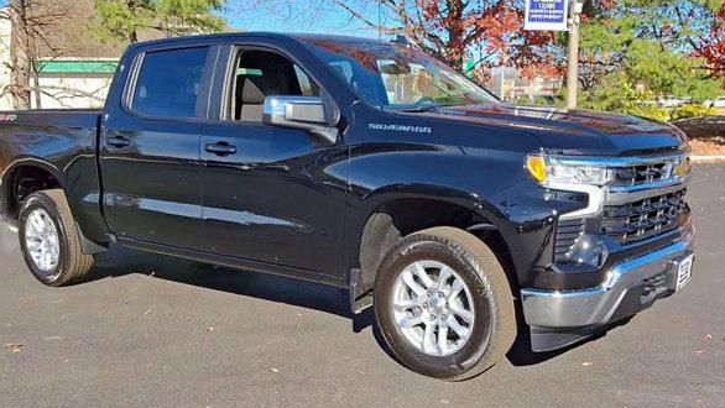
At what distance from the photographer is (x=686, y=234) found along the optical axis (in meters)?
4.38

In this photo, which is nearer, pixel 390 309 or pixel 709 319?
pixel 390 309

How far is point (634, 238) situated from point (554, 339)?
26.2 inches

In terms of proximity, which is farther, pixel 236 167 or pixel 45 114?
pixel 45 114

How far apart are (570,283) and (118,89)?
3617 millimetres

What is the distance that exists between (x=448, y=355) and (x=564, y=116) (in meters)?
1.47

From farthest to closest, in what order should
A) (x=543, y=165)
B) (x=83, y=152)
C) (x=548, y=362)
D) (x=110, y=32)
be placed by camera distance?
(x=110, y=32)
(x=83, y=152)
(x=548, y=362)
(x=543, y=165)

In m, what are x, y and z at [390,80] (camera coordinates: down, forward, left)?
(-0.76, 4.67, -0.17)

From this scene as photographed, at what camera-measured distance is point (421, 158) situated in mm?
3955

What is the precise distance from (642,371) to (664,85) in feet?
45.1

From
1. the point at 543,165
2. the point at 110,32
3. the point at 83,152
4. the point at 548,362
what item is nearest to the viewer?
the point at 543,165

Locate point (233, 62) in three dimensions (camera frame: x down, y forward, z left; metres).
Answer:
(-0.92, 4.89, 0.84)

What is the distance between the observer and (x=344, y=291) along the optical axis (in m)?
5.94

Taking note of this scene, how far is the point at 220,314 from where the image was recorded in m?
5.32

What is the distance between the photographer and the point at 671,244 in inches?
165

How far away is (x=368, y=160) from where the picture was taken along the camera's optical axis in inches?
163

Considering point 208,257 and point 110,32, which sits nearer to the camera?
point 208,257

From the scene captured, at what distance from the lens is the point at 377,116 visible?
164 inches

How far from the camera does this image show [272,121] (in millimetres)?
4313

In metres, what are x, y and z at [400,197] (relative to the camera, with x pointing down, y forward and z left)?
(-0.04, 4.03, -0.20)

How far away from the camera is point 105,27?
1708 centimetres

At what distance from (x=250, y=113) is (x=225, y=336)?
145cm

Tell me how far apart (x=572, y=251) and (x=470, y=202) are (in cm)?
54
